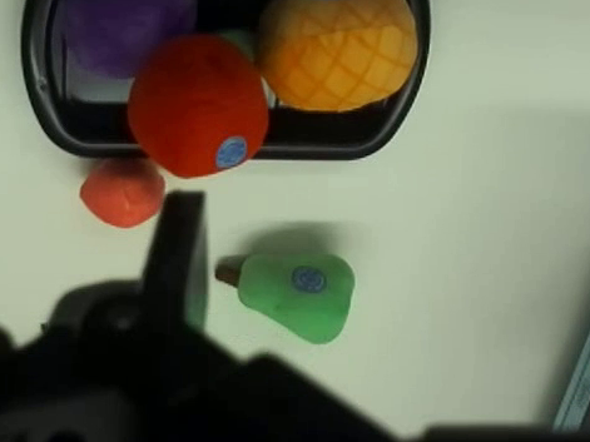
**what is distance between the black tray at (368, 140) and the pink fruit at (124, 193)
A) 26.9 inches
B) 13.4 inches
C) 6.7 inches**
C)

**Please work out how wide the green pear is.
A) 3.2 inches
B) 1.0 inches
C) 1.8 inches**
A)

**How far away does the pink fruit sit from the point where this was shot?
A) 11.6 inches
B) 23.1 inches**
B)

